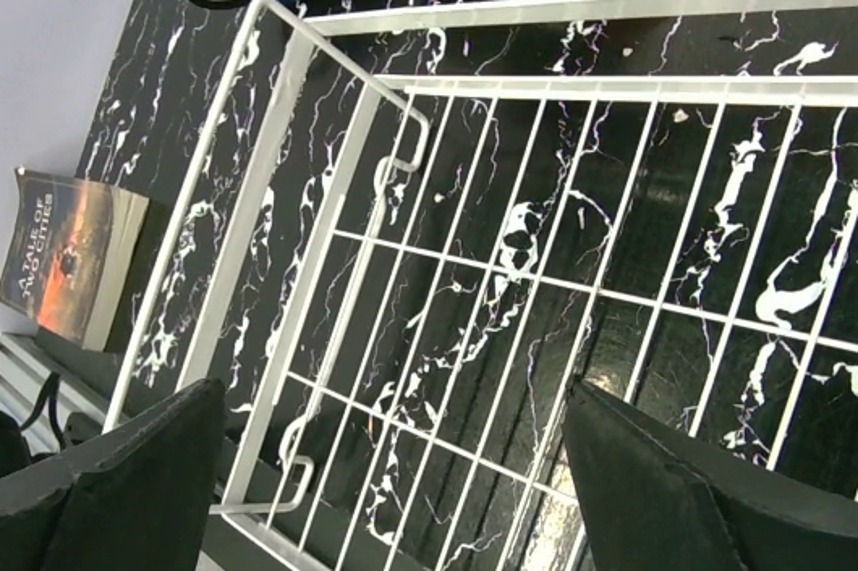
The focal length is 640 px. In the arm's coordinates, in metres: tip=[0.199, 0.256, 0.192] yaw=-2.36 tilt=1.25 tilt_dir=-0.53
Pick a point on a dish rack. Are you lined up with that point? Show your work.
Dish rack: at (795, 96)
Going straight down, the gripper lands at: (634, 445)
Offset right in the image ~ 0.088 m
Offset up in the image ~ 0.116 m
Image right, in the arm's axes = (cos(yaw), sin(yaw)) = (cos(-2.36), sin(-2.36)) = (-0.710, -0.704)
Image up, in the arm's axes = (-sin(yaw), cos(yaw)) = (0.704, -0.710)
Move = offset right * image right + offset up * image up = 0.088 * (-0.710, -0.704) + 0.116 * (0.704, -0.710) = (0.019, -0.144) m
New position = tip + move = (0.199, 0.256) + (0.019, -0.144) = (0.218, 0.112) m
Distance to move = sqrt(0.019**2 + (-0.144)**2) = 0.145 m
Lined up (within 0.02 m)? 0.145 >= 0.02, so no
